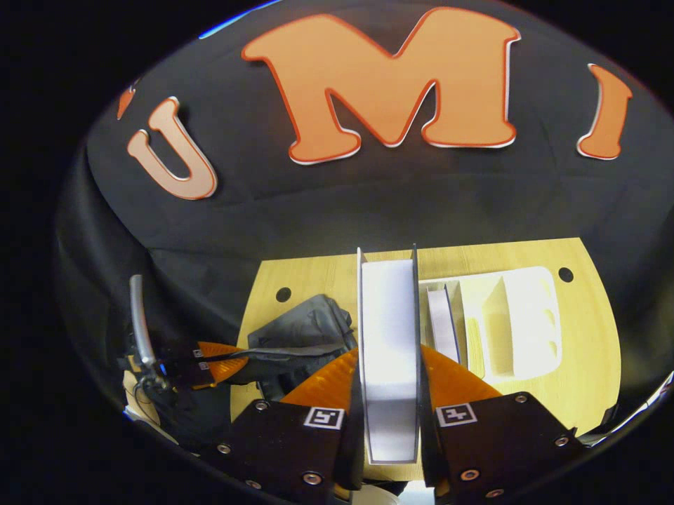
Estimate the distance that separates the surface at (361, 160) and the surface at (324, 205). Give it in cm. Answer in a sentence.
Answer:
The surface at (324, 205) lies at a distance from the surface at (361, 160) of about 16.1 cm.
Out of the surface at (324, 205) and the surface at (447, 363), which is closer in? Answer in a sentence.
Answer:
Of the surface at (324, 205) and the surface at (447, 363), the one in front from the camera's view is the surface at (447, 363).
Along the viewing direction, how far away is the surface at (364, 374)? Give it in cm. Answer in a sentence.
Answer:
Looking through the camera, the surface at (364, 374) is about 10.9 cm away.
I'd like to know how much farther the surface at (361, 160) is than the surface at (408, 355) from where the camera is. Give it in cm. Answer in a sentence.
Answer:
The distance from the camera to the surface at (361, 160) exceeds that to the surface at (408, 355) by 24.6 cm.
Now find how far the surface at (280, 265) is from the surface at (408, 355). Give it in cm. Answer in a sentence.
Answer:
The distance separating the surface at (408, 355) and the surface at (280, 265) is roughly 72.8 cm.
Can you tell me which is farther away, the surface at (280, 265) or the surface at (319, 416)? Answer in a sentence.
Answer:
Comparing the surface at (319, 416) and the surface at (280, 265), the more distant object is the surface at (280, 265).
